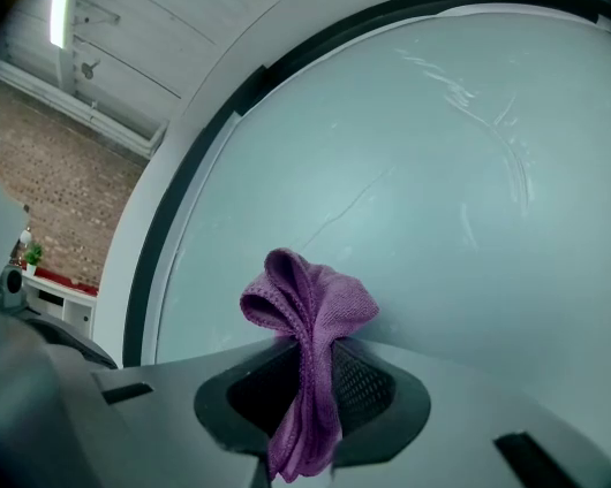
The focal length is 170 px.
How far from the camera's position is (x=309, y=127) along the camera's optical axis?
0.869 feet

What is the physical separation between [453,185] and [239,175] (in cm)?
40.6

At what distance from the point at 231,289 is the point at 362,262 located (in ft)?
0.614

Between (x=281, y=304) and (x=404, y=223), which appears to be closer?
(x=281, y=304)

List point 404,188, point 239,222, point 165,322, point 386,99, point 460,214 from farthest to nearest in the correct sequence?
point 165,322 → point 239,222 → point 386,99 → point 404,188 → point 460,214

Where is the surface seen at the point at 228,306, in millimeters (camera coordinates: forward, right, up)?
(220, -106, -85)

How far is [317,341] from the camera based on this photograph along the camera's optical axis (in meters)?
0.090

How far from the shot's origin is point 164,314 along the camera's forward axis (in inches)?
18.37

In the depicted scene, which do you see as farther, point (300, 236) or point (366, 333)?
point (300, 236)

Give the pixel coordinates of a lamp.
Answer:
[61,2]

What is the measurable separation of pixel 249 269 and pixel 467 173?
244 millimetres

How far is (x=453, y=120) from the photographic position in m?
0.114

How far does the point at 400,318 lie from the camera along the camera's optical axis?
0.097m

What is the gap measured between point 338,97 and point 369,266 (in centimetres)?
30.5

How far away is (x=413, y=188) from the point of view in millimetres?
122

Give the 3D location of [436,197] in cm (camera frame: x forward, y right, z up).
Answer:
(10.8, 9.6, 3.6)

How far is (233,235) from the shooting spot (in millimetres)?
283

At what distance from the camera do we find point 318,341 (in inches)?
3.54
